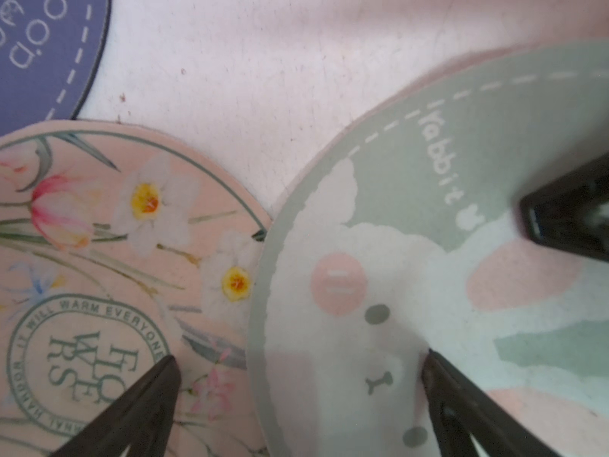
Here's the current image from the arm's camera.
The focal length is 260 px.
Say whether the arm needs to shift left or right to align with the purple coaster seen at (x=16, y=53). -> left
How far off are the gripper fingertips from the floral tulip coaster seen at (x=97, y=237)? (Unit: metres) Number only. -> 0.090
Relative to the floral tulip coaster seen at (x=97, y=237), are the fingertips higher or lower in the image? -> lower
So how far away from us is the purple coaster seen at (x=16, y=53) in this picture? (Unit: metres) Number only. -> 0.100
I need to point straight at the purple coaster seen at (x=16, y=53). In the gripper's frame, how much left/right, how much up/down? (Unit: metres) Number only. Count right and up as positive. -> [-0.110, 0.099]
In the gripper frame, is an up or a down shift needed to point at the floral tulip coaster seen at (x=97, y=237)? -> up
